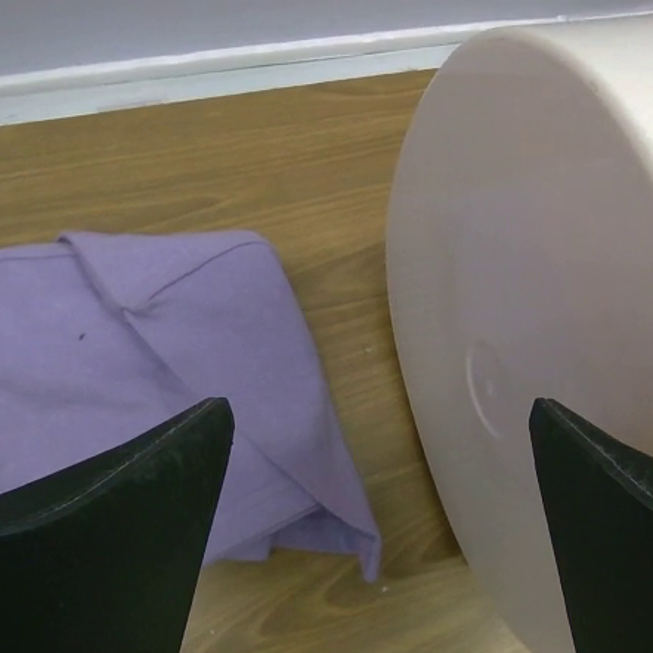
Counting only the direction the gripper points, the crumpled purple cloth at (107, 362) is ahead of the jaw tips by nine centimetres.
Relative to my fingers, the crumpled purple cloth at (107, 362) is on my left.
